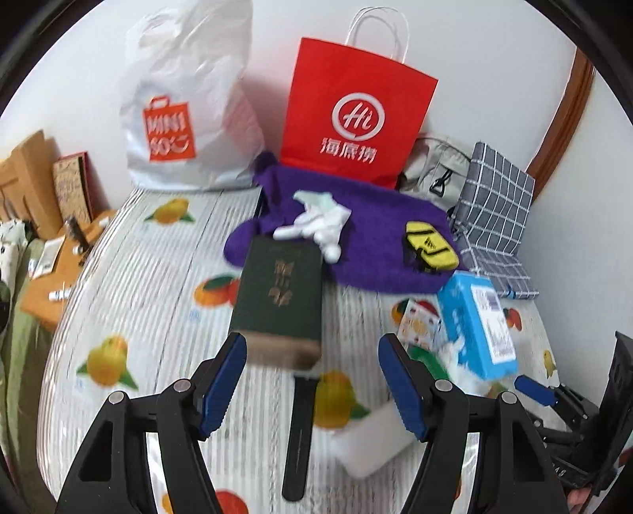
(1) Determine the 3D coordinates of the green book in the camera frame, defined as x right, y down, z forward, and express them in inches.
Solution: (-1.2, 1.1, 8.1)
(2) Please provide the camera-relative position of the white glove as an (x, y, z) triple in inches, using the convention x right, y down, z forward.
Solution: (0.6, -2.9, 12.2)
